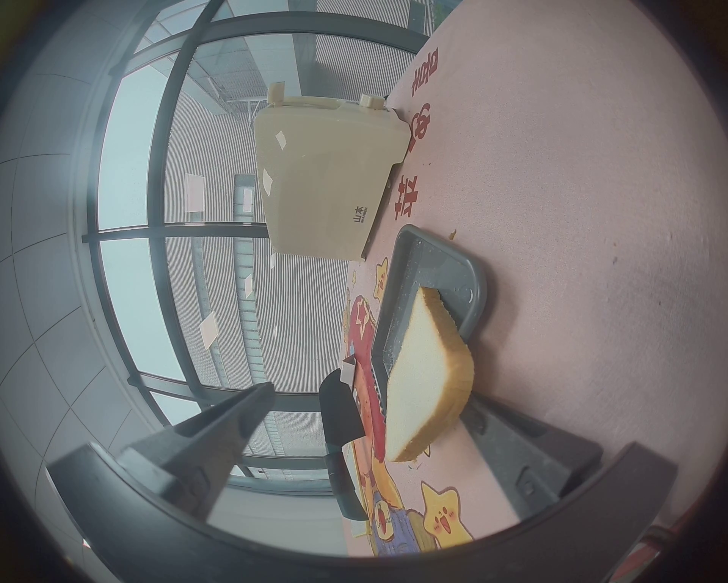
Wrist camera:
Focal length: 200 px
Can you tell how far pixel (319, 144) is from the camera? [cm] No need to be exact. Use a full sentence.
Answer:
The estimated depth of pixel (319, 144) from the camera is 17 cm.
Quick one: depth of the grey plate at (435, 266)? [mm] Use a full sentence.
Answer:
The distance between the lens and the grey plate at (435, 266) is 128 mm.
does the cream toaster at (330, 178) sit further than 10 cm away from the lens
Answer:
yes
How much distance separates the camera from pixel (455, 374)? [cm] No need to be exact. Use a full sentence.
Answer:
Relative to the camera, pixel (455, 374) sits at a depth of 6 cm.
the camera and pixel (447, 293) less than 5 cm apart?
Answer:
no
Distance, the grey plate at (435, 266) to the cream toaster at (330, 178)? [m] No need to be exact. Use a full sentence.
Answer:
Between the grey plate at (435, 266) and the cream toaster at (330, 178), the distance is 0.16 m.
